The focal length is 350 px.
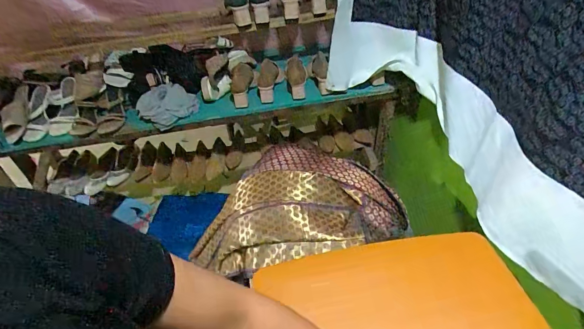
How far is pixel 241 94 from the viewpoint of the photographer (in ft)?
4.132

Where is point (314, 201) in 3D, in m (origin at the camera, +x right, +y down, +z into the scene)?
(0.064, 0.104, 0.984)

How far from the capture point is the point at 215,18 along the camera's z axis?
1244 mm

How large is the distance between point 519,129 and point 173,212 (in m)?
1.343

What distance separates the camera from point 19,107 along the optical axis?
52.18 inches

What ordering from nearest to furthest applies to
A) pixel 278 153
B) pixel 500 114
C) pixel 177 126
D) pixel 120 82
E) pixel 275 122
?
1. pixel 500 114
2. pixel 278 153
3. pixel 177 126
4. pixel 120 82
5. pixel 275 122

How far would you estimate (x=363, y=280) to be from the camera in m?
0.638

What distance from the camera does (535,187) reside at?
2.399ft

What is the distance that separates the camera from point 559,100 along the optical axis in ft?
1.963

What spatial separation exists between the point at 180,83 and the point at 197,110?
131 mm

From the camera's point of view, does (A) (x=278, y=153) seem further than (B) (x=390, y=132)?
No

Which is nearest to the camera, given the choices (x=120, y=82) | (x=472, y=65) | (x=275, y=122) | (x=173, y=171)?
(x=472, y=65)

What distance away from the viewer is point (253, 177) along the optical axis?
1.070m

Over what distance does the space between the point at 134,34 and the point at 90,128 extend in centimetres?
42.0

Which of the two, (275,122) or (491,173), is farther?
(275,122)

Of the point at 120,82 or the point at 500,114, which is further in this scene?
the point at 120,82

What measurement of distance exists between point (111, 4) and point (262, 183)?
1.042 meters

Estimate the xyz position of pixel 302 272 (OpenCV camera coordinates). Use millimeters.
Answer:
(20, 202, 655)

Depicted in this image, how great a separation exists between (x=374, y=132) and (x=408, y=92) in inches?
11.36

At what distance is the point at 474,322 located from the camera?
2.079 ft

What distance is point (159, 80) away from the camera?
1336 mm

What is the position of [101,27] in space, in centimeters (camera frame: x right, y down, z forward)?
(-82.7, -59.1, 151.3)

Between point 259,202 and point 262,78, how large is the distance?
1.778ft
